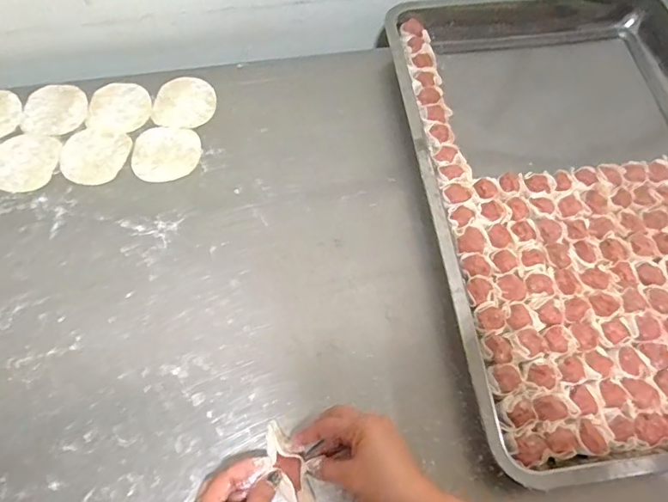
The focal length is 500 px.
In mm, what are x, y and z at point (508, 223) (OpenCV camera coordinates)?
(189, -30, 546)

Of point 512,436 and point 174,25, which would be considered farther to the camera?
point 174,25

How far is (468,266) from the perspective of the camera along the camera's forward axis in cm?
52.5

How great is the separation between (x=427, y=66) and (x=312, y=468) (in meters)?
0.490

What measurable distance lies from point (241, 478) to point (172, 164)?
367 mm

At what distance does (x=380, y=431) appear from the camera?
1.376 feet

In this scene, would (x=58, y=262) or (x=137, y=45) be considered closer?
(x=58, y=262)

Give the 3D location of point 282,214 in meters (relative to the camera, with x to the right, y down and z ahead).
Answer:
(-0.060, -0.043, 0.589)

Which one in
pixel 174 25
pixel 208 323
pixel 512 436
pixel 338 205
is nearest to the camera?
pixel 512 436

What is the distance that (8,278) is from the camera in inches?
21.62

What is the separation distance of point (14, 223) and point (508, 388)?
22.14 inches

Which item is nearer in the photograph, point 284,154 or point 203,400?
point 203,400

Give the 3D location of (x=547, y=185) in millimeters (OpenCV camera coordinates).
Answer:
(241, -74, 570)

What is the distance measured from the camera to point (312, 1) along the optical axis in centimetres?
71.7

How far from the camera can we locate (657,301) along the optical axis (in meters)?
0.511

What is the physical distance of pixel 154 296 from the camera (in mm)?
539

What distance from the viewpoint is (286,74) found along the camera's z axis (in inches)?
27.74

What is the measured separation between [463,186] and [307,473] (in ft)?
1.111

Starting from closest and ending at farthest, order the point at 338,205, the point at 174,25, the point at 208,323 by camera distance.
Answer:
the point at 208,323 < the point at 338,205 < the point at 174,25

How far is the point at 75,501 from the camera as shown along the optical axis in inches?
17.90

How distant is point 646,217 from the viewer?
0.558m

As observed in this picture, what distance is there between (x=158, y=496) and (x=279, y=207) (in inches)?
12.57
